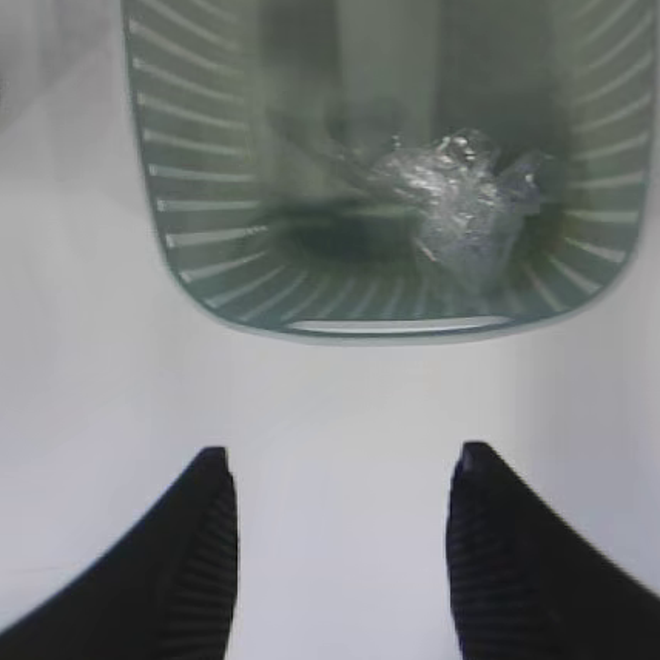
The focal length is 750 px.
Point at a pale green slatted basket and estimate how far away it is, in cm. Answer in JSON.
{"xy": [164, 198], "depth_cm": 24.4}
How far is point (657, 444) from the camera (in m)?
0.30
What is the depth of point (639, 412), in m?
0.30
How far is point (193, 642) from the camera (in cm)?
8.6
